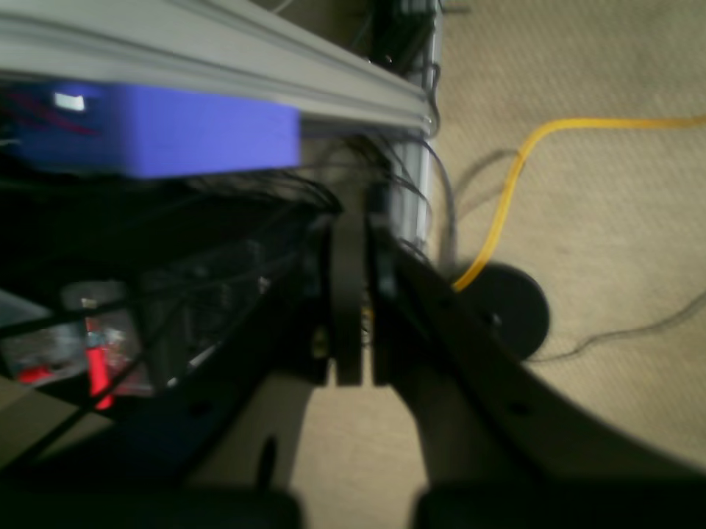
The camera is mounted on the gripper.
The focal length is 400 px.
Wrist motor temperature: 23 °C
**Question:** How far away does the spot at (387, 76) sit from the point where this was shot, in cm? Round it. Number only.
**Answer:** 47

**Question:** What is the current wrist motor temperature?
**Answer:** The wrist motor temperature is 23 °C.

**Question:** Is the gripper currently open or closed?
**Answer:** It appears nearly closed.

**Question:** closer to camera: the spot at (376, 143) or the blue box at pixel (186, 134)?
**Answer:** blue box at pixel (186, 134)

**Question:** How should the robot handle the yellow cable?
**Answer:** It should grasp the cable gently and avoid pulling it taut or bending it sharply.

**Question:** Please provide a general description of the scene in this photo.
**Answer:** The photo looks down past a dark gripper at a beige, carpet-like floor. Pale metal rails run through the upper part of the view, with a blue box-shaped object and a cluttered dark area containing cables and some red items on the left. On the right, a yellow cable and a thin dark cable lie near a round black object.

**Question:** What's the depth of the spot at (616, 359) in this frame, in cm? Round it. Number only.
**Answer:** 71

